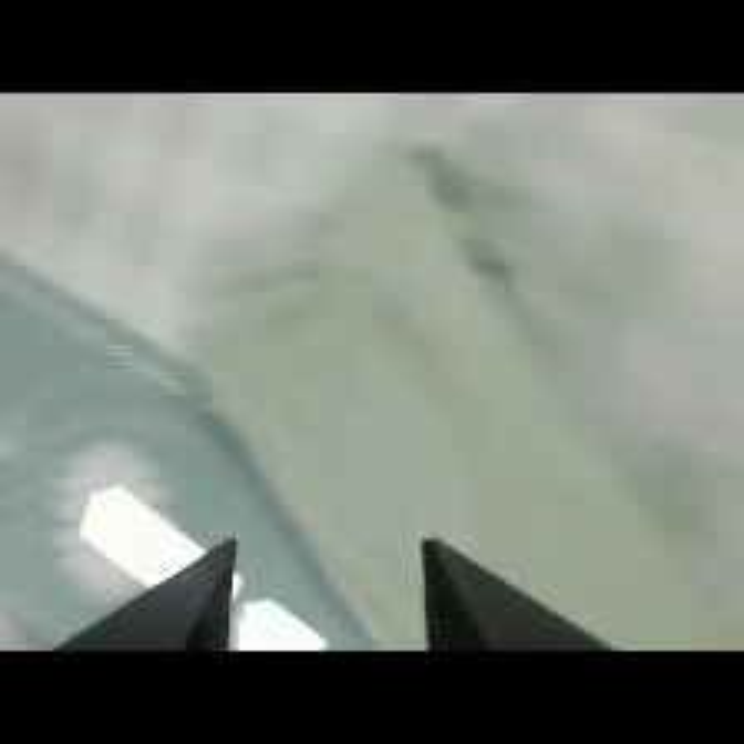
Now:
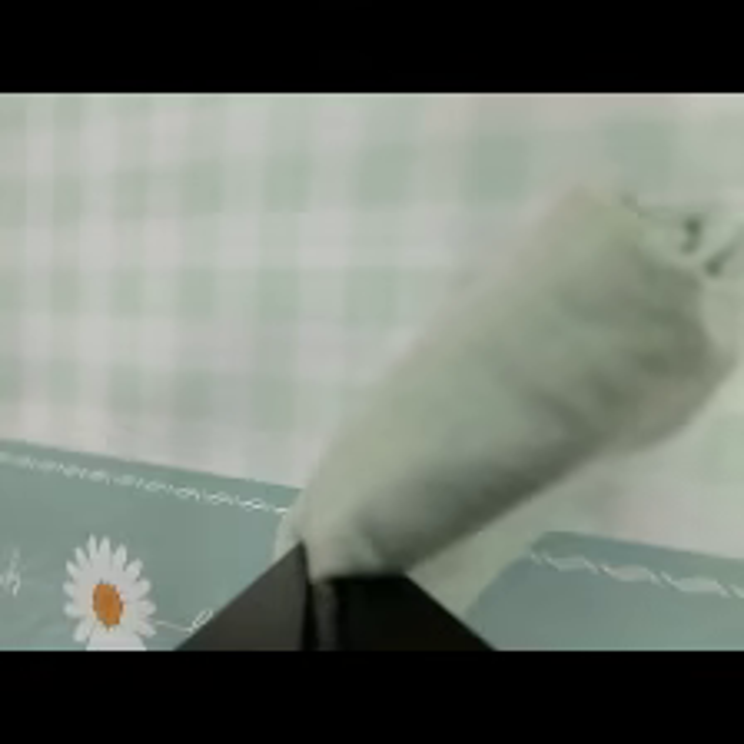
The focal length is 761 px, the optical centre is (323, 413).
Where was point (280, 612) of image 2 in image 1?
on the gripper
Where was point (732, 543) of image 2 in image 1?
out of view
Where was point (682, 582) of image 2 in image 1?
out of view
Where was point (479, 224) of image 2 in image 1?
out of view
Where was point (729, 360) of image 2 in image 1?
out of view
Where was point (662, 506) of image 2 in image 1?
out of view
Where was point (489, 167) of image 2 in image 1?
out of view
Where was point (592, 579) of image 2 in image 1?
out of view
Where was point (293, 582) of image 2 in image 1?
on the gripper
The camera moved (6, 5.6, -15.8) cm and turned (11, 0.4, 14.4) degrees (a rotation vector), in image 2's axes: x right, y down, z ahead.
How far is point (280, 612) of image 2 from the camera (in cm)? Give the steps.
In image 1: it moves with the camera, so can't triangulate
Depth by eye ≈ 14.6 cm
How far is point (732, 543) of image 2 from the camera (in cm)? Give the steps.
In image 1: out of view, so can't triangulate
Depth by eye ≈ 42.0 cm
